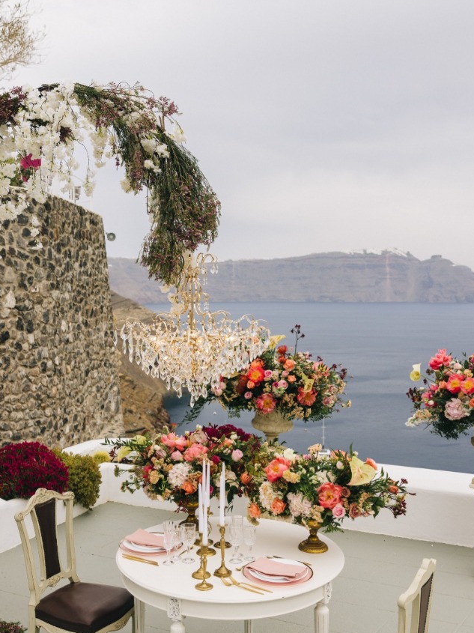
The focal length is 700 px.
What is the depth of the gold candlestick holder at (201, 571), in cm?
368.0
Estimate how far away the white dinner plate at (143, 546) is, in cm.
401.2
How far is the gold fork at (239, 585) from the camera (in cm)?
358.0
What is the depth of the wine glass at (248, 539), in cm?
395.1
